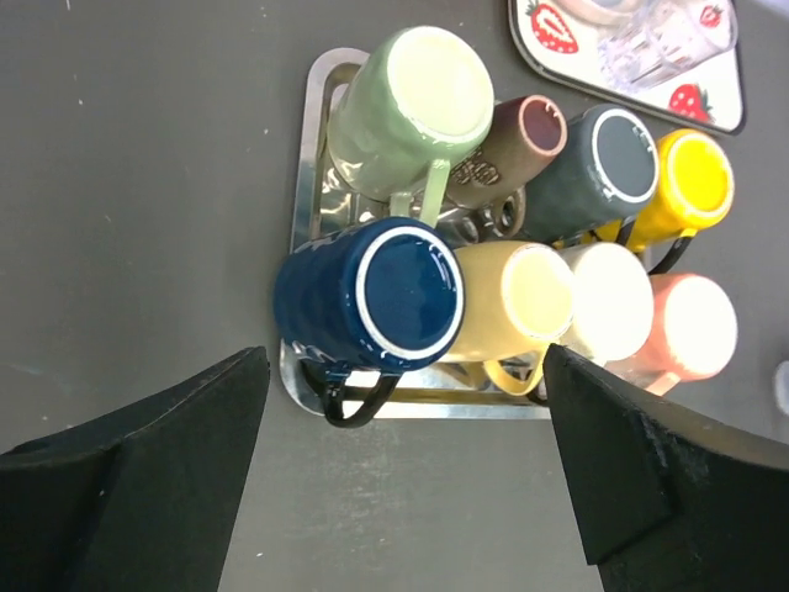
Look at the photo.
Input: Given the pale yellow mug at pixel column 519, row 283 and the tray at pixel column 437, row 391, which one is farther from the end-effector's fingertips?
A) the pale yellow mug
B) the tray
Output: B
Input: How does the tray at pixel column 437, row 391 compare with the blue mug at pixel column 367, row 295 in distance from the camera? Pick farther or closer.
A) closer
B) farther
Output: B
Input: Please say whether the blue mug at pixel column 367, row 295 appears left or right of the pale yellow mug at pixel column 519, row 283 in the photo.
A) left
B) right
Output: A
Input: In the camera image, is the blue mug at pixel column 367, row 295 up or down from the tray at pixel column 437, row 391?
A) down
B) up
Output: B
